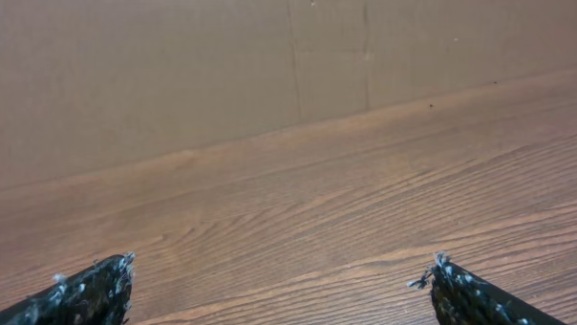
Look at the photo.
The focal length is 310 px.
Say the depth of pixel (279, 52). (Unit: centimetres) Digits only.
57.5
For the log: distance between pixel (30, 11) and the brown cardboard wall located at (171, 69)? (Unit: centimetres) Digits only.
21.5
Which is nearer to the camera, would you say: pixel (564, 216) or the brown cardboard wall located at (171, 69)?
pixel (564, 216)
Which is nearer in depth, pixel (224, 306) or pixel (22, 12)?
pixel (224, 306)
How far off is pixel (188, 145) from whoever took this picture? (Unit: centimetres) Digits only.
61.2
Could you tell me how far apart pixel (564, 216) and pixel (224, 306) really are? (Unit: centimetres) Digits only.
35.8
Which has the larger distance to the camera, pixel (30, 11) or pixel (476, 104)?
pixel (476, 104)
